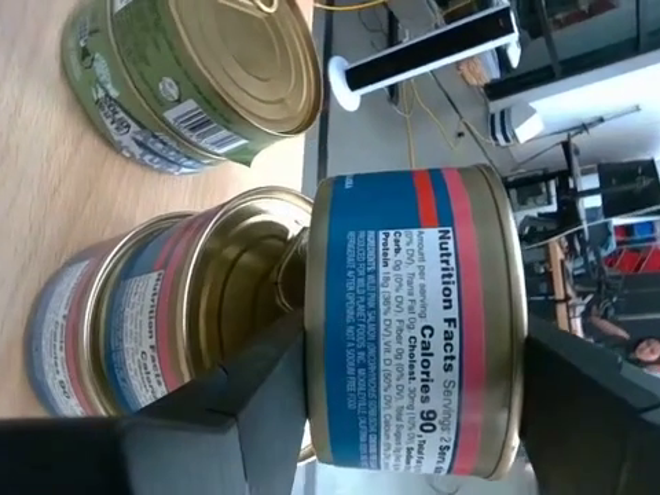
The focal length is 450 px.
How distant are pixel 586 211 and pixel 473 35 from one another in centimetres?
151.4

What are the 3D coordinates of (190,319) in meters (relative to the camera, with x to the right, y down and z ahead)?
(-0.034, 0.018, 0.113)

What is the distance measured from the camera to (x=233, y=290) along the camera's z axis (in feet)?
0.40

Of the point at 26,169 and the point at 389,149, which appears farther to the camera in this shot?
the point at 389,149

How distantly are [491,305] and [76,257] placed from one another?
0.489 ft

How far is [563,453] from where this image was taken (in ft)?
0.24

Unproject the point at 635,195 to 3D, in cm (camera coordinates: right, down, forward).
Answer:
(189.7, -32.1, 259.0)

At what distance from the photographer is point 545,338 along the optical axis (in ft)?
0.27

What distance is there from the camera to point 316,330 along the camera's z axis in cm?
9.1

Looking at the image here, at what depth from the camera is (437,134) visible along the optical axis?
360.1 centimetres

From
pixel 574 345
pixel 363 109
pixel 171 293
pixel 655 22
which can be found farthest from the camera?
pixel 655 22

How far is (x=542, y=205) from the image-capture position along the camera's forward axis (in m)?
3.75

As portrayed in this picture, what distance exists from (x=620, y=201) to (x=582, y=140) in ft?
10.13

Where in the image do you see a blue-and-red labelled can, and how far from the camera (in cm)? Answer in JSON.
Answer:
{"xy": [413, 319], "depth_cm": 8.8}

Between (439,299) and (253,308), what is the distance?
5.8 cm

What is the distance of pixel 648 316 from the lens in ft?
10.60

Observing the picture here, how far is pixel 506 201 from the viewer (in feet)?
0.32

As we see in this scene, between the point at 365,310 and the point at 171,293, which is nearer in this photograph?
the point at 365,310
